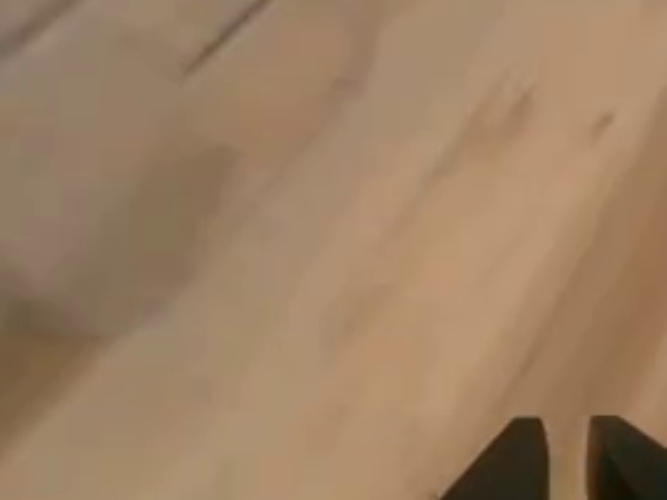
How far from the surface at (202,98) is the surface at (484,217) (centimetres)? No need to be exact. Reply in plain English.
Somewhere around 9 cm.
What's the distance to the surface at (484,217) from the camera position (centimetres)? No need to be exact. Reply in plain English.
Its depth is about 24 cm.
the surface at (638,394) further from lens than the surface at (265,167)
no
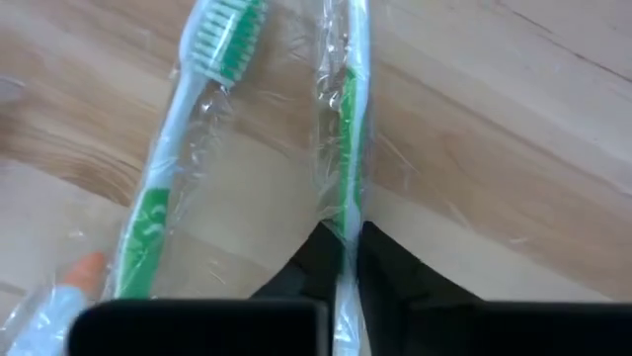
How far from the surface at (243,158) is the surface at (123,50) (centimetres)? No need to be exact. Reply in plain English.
Somewhere around 4 cm.
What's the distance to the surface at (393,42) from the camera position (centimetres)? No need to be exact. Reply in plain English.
Its depth is about 9 cm.
